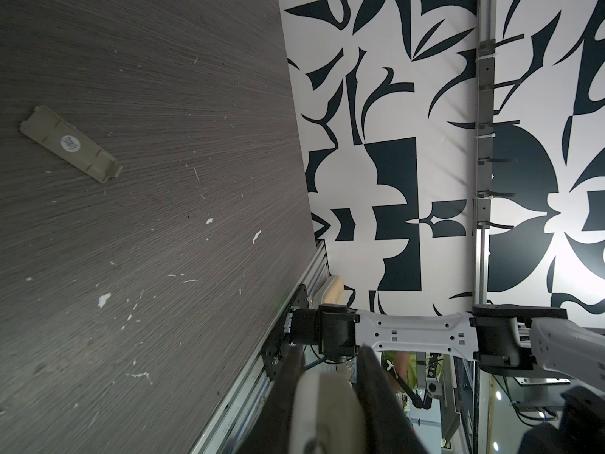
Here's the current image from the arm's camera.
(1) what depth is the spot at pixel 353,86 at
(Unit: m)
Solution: 0.625 m from the camera.
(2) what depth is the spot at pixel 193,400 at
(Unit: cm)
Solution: Somewhere near 31.2 cm.
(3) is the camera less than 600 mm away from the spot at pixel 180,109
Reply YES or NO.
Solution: YES
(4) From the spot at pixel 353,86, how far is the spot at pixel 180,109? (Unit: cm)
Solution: Estimated: 46.9 cm.
